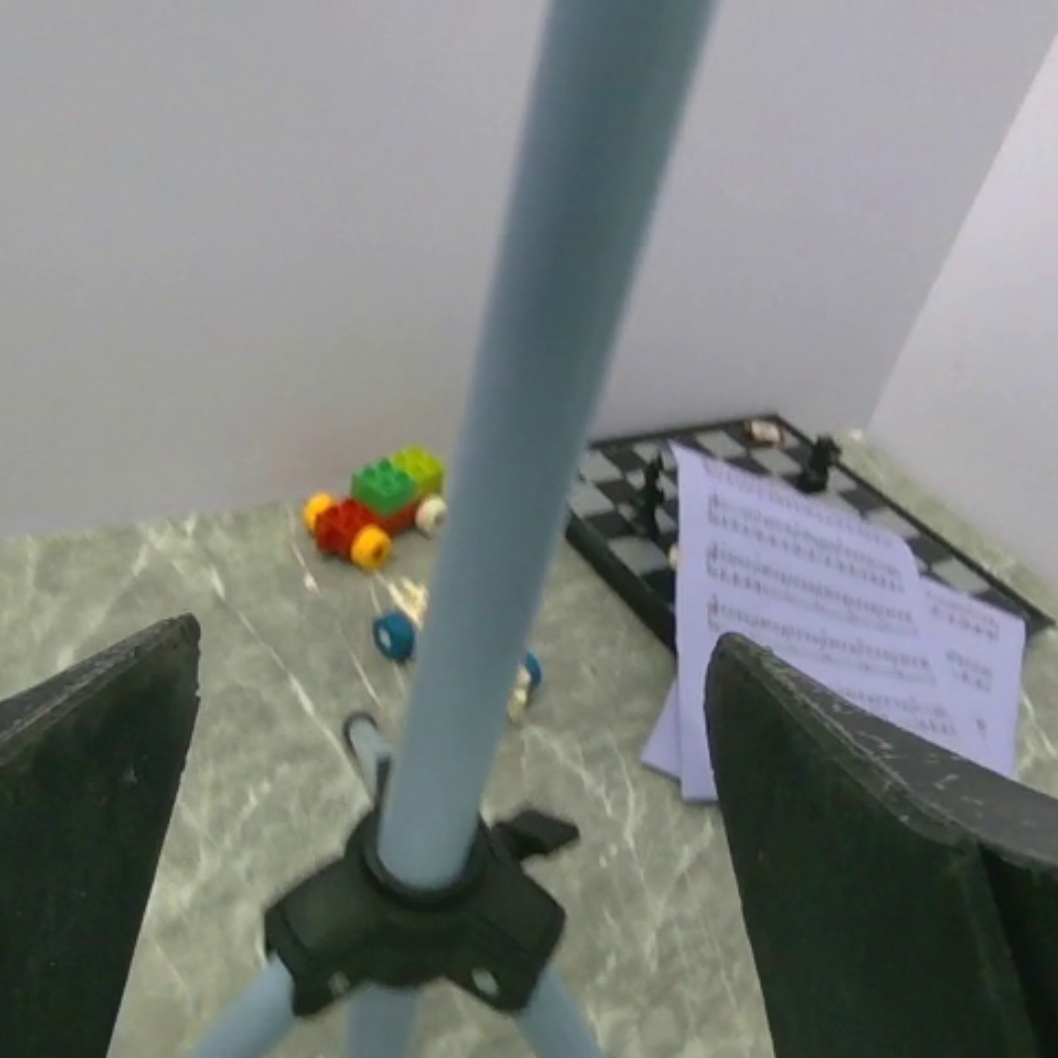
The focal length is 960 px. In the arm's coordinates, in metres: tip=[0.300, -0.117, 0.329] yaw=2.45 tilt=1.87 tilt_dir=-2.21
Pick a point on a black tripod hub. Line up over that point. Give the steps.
Black tripod hub: pixel (358, 931)
Where the gripper would land: (388, 941)
Offset right in the picture ~ -0.007 m
Offset up in the picture ~ 0.001 m
Picture right, in the arm's axes = (cos(yaw), sin(yaw)) = (cos(2.45), sin(2.45)) = (-0.770, 0.638)
Picture up, in the arm's axes = (-sin(yaw), cos(yaw)) = (-0.638, -0.770)
Move = offset right * picture right + offset up * picture up = -0.007 * (-0.770, 0.638) + 0.001 * (-0.638, -0.770) = (0.005, -0.005) m
New position = tip + move = (0.300, -0.117) + (0.005, -0.005) = (0.305, -0.122) m
Length of the move = sqrt(0.005**2 + (-0.005)**2) = 0.007 m
Lined up before the move (within 0.02 m)? 0.007 < 0.02, so yes
